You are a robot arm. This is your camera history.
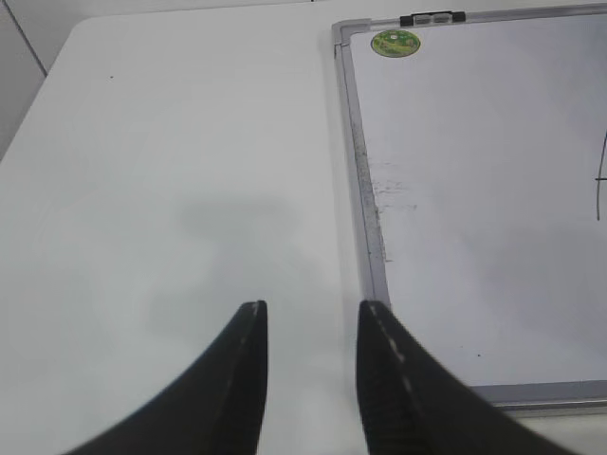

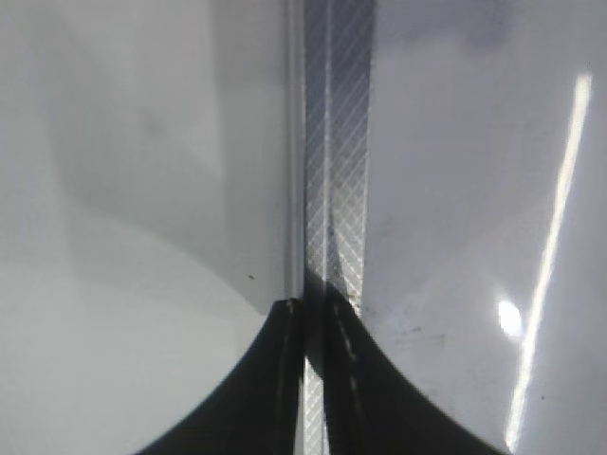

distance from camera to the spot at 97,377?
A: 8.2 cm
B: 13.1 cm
B
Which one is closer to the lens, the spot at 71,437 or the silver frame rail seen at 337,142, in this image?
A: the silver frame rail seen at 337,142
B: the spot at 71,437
A
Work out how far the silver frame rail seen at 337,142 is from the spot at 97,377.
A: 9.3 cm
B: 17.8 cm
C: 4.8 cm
A
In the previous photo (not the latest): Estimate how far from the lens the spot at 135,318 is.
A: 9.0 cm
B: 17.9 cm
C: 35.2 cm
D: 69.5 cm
C
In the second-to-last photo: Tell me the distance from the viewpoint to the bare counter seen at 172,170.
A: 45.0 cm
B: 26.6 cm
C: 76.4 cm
A
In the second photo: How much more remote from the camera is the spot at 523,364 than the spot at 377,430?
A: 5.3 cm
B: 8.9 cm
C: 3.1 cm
B
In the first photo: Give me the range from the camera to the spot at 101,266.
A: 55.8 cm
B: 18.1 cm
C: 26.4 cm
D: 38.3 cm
D
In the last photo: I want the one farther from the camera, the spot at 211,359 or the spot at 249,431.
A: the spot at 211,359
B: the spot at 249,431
A
